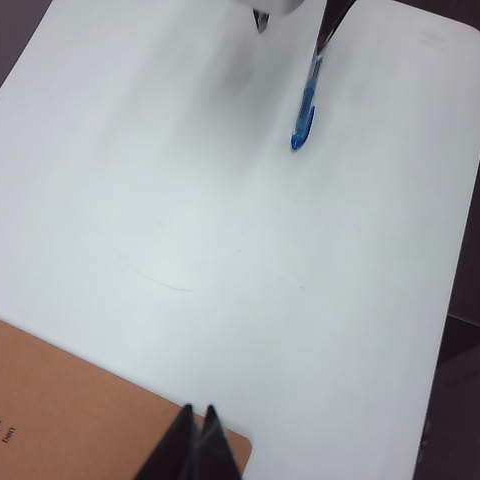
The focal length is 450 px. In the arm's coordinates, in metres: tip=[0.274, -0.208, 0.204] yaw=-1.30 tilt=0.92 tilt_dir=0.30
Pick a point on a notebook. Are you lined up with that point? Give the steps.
Notebook: pixel (32, 401)
Where the gripper would land if it went straight down: (240, 437)
Gap right in the picture ≈ -0.150 m
Gap up in the picture ≈ 0.022 m
Picture right, in the arm's axes = (cos(yaw), sin(yaw)) = (cos(-1.30), sin(-1.30)) = (0.267, -0.964)
Picture up, in the arm's axes = (-sin(yaw), cos(yaw)) = (0.964, 0.267)
Move = gap right * picture right + gap up * picture up = -0.150 * (0.267, -0.964) + 0.022 * (0.964, 0.267) = (-0.019, 0.150) m
Goal = tip + move = (0.274, -0.208) + (-0.019, 0.150) = (0.255, -0.058) m
Length of the move = sqrt((-0.019)^2 + 0.150^2) = 0.151 m
Lined up (within 0.02 m)? 0.151 >= 0.02, so no
